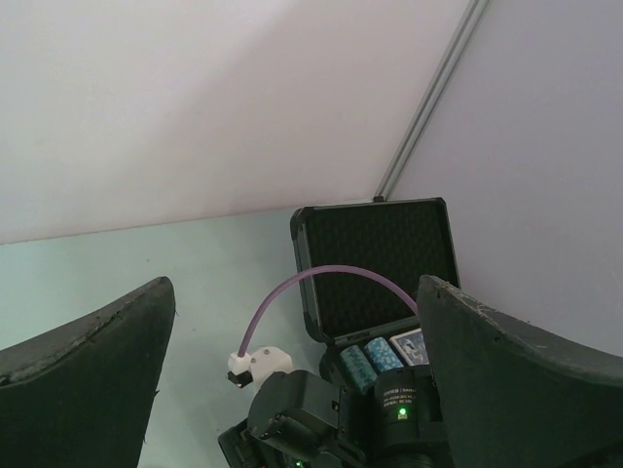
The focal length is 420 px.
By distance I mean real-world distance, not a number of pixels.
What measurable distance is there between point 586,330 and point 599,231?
0.19 metres

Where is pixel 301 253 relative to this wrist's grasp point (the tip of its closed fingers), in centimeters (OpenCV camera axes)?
(-1.1, 1.1, 50.2)

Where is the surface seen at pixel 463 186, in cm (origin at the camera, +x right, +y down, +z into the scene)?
(34.0, -10.6, 94.4)

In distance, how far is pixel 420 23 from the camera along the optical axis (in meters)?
0.81

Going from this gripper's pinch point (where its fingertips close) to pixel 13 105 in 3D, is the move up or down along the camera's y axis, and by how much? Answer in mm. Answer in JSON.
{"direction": "up", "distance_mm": 186}

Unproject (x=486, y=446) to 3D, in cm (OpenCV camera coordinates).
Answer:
(4.0, 4.9, 9.6)

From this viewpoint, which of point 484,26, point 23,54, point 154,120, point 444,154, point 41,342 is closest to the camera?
point 41,342

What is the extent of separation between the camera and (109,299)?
62.8cm

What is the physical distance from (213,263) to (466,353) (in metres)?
0.69

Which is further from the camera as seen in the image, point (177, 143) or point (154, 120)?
point (177, 143)

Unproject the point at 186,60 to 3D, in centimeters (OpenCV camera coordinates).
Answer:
(-18.6, -25.7, 61.5)

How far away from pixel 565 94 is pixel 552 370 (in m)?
0.84

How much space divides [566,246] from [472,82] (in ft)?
1.25

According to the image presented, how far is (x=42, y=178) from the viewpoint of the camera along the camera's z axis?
616mm

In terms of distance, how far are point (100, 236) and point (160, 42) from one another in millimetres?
344

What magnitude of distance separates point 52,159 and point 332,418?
549 mm

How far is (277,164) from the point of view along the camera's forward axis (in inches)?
33.75

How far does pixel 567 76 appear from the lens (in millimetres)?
746

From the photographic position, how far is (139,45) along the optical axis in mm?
566

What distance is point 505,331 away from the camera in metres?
0.09

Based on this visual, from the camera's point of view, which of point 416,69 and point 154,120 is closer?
point 154,120

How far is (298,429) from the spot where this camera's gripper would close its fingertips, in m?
0.22

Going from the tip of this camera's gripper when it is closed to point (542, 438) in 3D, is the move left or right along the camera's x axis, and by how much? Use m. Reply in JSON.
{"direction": "right", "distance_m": 0.047}

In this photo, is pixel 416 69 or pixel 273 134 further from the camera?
pixel 416 69

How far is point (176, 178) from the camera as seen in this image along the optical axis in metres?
0.75

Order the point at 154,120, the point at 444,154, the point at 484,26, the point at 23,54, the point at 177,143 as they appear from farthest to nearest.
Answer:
the point at 444,154 → the point at 484,26 → the point at 177,143 → the point at 154,120 → the point at 23,54

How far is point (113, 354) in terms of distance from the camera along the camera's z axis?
9.9 centimetres
